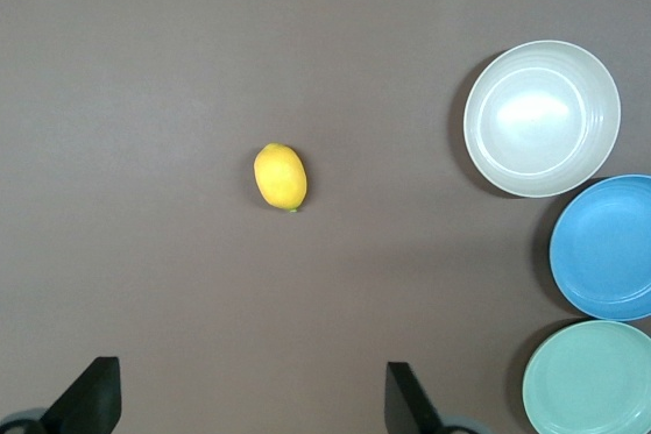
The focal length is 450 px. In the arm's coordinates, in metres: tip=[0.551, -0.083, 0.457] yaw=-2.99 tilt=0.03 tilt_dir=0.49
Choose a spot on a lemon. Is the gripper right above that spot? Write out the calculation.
Lemon: pixel (280, 170)
Going straight down, the gripper lands at: (284, 225)
Error right in the image ~ -0.003 m
Error up in the image ~ 0.076 m
Image right, in the arm's axes = (cos(yaw), sin(yaw)) = (cos(-2.99), sin(-2.99)) = (-0.989, -0.151)
Image up, in the arm's axes = (-sin(yaw), cos(yaw)) = (0.151, -0.989)
Move = error right * image right + error up * image up = -0.003 * (-0.989, -0.151) + 0.076 * (0.151, -0.989) = (0.014, -0.075) m
New position = tip + move = (0.551, -0.083) + (0.014, -0.075) = (0.565, -0.158) m
Length of the move = sqrt(0.014**2 + (-0.075)**2) = 0.076 m
Lined up (within 0.02 m)? 0.076 >= 0.02, so no
